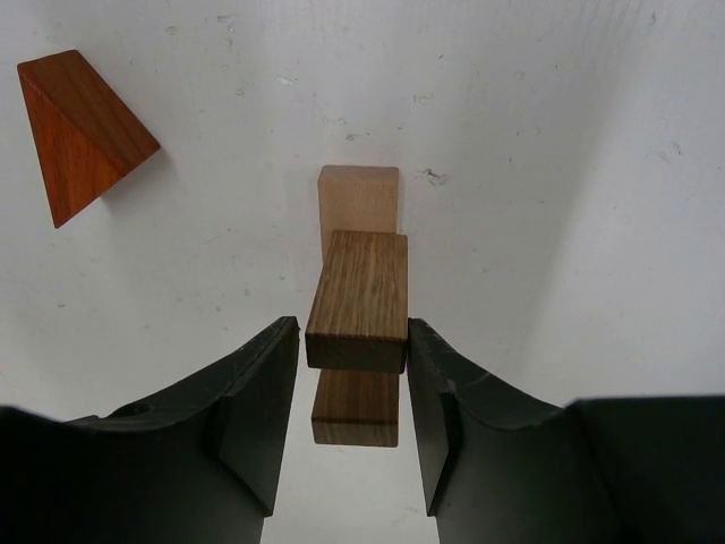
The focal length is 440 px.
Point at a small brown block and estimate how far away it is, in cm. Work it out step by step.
Pixel: (356, 402)
Endpoints: (314, 406), (398, 410)
Apparent size = sqrt((398 - 314)^2 + (410 - 406)^2) = 84 px
True size ≈ 2.8 cm
Distance = focal length * true size / apparent size = 440 * 2.8 / 84 = 14.7 cm
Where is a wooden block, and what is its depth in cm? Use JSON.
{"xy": [92, 141], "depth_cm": 14.5}
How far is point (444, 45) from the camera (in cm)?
14.6
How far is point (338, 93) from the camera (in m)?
0.157
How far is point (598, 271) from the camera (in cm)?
19.3
